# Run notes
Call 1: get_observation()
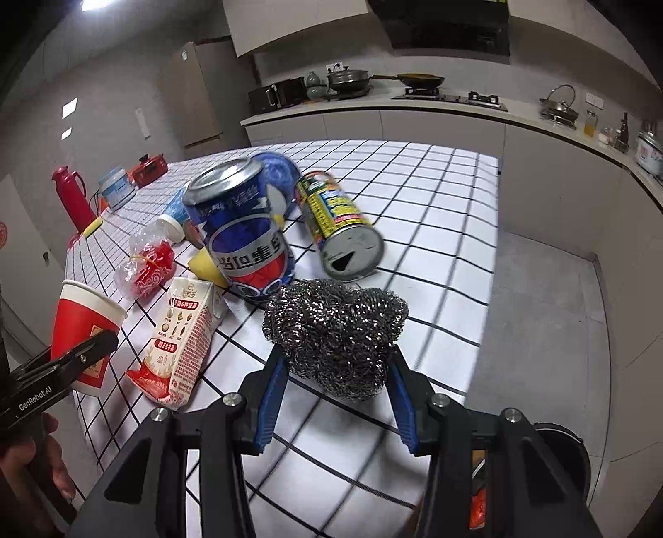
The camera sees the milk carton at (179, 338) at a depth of 164 mm.
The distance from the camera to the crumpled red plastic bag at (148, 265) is 241 mm.
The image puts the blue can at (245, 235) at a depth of 161 mm.
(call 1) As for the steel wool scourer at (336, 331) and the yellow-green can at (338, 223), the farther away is the yellow-green can.
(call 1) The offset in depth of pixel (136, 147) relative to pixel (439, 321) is 1601 mm.
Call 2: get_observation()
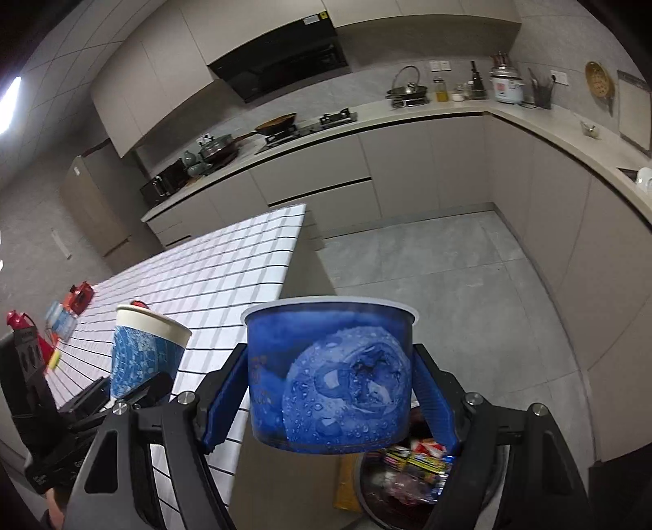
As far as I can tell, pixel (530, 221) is 1014 mm from the camera.
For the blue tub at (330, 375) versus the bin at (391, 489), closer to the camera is the blue tub.
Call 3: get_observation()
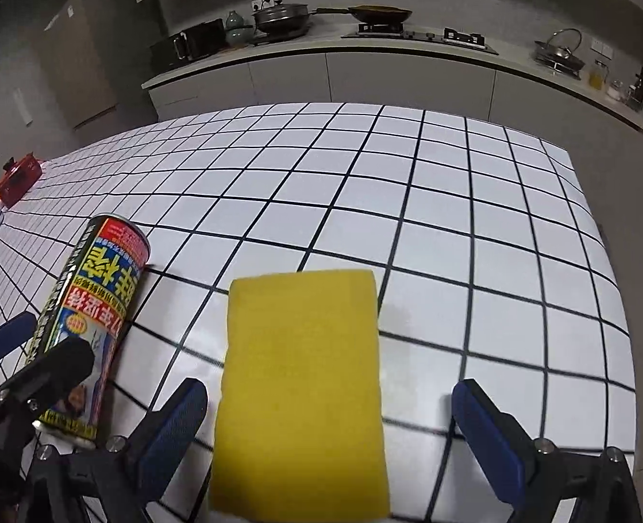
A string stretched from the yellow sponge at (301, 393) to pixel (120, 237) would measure 131 mm.
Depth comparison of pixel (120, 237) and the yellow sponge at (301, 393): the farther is pixel (120, 237).
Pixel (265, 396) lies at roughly 94 mm from the camera.
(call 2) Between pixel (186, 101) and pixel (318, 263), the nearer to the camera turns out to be pixel (318, 263).
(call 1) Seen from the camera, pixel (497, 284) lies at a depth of 1189 mm.
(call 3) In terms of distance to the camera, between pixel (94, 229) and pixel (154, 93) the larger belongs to pixel (154, 93).
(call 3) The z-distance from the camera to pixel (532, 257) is 144 mm.
